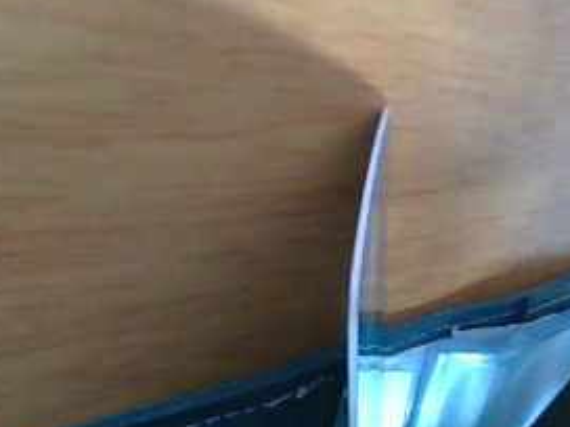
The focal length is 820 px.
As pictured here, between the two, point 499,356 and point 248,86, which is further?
point 499,356

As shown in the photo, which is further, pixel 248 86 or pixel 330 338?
pixel 330 338

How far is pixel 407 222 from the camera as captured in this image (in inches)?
4.99

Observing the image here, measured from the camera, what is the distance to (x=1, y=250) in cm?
8.3

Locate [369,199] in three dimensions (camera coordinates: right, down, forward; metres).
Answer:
(0.012, -0.002, 0.115)

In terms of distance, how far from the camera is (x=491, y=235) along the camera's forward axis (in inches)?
5.72

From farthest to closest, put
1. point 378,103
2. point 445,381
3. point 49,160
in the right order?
point 445,381
point 378,103
point 49,160

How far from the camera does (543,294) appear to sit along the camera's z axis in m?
0.161

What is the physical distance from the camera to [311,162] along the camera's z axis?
10.8 centimetres

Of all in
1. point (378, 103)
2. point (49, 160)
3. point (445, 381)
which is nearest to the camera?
point (49, 160)

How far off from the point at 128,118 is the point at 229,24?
0.015 meters

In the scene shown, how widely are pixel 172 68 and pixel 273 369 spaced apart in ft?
0.161

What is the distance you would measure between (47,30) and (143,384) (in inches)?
1.78

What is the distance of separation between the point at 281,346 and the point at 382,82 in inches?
1.56

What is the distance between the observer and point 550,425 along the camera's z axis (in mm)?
145

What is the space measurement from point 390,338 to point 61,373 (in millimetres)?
57

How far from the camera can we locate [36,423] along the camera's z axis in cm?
9.3

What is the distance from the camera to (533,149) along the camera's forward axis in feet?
0.475

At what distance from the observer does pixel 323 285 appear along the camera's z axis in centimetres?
11.9

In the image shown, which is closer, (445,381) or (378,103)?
(378,103)

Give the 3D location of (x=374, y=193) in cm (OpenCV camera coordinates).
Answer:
(1.3, -0.3, 11.5)

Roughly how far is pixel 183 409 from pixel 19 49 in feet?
0.167

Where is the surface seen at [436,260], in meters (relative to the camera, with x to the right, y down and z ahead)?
(0.026, 0.008, 0.137)
